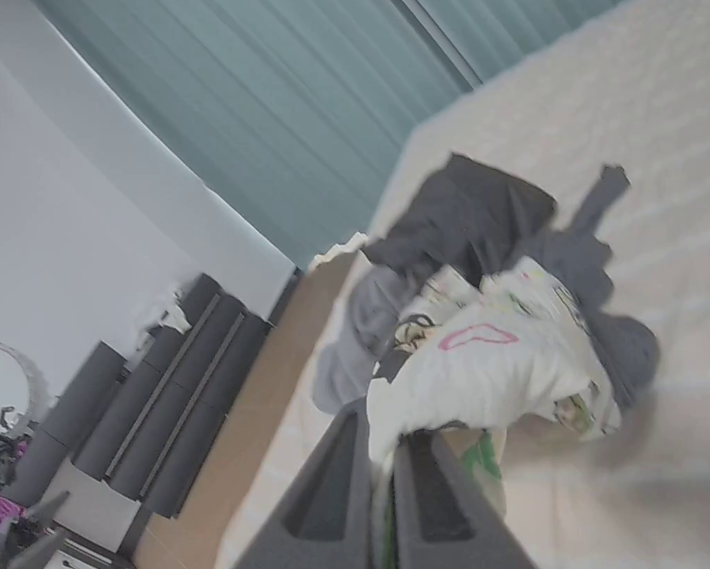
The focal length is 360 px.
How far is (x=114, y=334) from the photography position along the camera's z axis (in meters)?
1.840

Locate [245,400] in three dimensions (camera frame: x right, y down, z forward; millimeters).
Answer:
(-566, 612, 1849)

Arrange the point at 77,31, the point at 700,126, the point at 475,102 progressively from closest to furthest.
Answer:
1. the point at 700,126
2. the point at 475,102
3. the point at 77,31

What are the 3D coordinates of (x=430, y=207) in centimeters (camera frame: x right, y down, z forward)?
(10.7, -10.6, 49.0)

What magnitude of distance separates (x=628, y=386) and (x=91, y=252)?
7.771 feet

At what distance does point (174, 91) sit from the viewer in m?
1.665

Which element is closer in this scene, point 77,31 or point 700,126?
point 700,126

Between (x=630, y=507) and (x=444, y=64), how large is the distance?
1.452m

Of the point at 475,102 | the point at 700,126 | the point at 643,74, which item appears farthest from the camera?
the point at 475,102

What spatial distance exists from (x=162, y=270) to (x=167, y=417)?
0.913 m

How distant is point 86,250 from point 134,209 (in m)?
0.412

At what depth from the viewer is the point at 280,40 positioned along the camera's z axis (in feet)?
4.364

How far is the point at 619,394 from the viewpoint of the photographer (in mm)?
260

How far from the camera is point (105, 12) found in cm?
136.7

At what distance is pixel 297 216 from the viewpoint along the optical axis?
2145 millimetres

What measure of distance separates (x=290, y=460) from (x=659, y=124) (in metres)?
0.802

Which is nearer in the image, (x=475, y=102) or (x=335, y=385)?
(x=335, y=385)

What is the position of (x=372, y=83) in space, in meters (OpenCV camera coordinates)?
(0.073, -0.854, 1.391)

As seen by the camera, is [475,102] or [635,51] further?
[475,102]

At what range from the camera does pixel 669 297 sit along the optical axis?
0.966 ft

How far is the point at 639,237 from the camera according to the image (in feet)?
1.168

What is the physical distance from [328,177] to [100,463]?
178.5 cm

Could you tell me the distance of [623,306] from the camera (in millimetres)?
332
